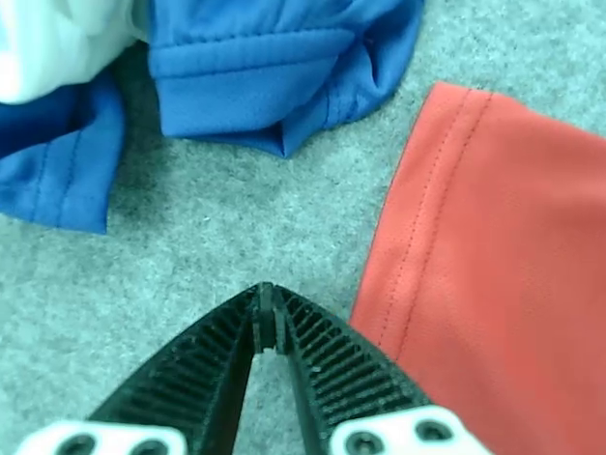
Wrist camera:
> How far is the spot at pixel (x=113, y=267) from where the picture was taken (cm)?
14.2 centimetres
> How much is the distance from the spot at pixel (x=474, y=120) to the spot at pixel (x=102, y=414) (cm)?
13.1 centimetres
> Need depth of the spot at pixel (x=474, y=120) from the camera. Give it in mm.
143 millimetres
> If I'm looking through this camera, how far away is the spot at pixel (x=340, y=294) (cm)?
14.3 centimetres
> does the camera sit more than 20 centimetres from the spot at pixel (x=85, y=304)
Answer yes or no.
No
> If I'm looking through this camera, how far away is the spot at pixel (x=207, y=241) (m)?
0.144 metres
